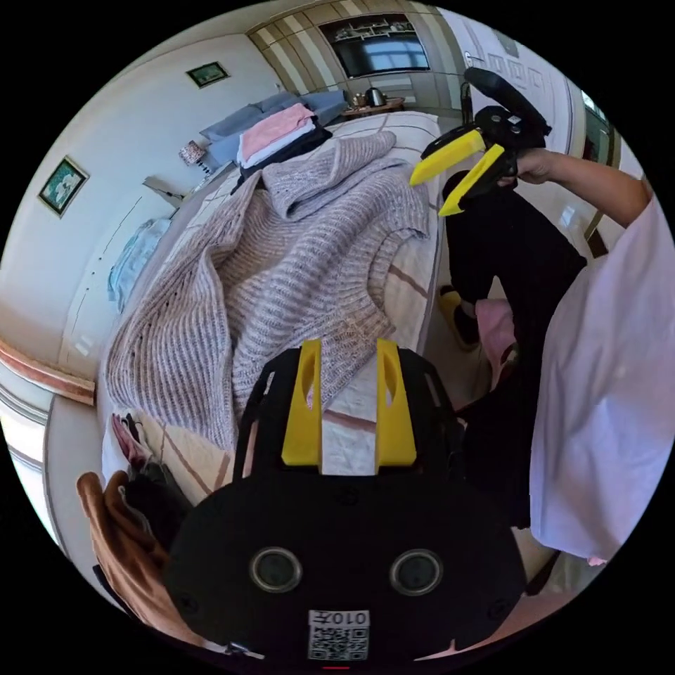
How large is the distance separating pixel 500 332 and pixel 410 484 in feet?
1.628

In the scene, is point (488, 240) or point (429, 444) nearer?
point (429, 444)

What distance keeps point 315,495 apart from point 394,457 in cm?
3.1

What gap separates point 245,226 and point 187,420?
30.7 cm

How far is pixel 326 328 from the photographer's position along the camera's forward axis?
215 mm

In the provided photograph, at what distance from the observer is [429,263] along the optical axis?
28.0 centimetres

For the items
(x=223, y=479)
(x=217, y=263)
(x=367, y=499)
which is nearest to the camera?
(x=367, y=499)

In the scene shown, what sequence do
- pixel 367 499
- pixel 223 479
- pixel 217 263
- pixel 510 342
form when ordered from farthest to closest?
pixel 510 342 → pixel 217 263 → pixel 223 479 → pixel 367 499

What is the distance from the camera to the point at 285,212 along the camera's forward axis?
0.966ft

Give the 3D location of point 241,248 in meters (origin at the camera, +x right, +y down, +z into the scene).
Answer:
(-0.161, -0.156, 0.276)

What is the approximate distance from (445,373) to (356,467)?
65.4 centimetres

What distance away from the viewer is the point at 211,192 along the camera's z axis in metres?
0.804

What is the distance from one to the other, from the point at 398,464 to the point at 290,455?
0.039 metres

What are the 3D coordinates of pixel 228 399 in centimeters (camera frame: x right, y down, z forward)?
(-12.6, 6.2, 19.6)

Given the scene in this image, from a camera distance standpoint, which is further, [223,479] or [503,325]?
[503,325]

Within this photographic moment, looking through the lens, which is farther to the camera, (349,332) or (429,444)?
(349,332)

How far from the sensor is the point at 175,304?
0.209 m

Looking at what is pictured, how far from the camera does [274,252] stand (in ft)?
0.926

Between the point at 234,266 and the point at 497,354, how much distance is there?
570 millimetres

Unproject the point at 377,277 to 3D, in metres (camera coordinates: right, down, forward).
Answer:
(0.046, -0.083, 0.233)

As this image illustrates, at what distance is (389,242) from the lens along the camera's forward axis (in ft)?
0.780

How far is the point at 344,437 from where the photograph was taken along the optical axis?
207mm

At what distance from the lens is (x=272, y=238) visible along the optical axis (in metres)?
0.297
